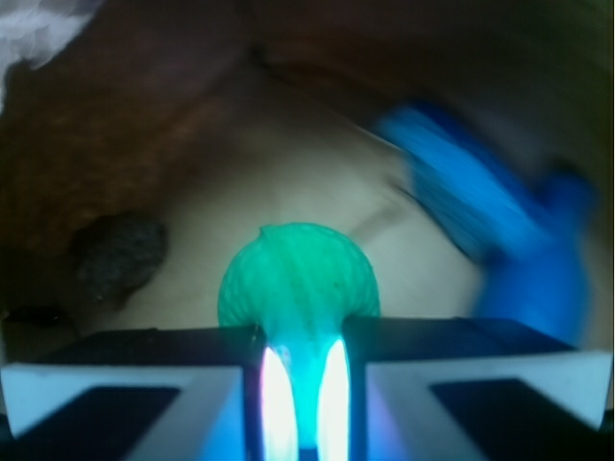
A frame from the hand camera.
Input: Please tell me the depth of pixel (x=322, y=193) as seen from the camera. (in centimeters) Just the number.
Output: 13.2
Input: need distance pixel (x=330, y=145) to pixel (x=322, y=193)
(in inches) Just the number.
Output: 0.9
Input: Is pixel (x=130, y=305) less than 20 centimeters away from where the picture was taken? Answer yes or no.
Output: yes
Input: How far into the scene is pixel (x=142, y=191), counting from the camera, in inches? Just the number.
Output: 5.6
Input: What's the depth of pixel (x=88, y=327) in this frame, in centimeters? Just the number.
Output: 13.2
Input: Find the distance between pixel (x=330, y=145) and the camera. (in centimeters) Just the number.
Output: 13.6
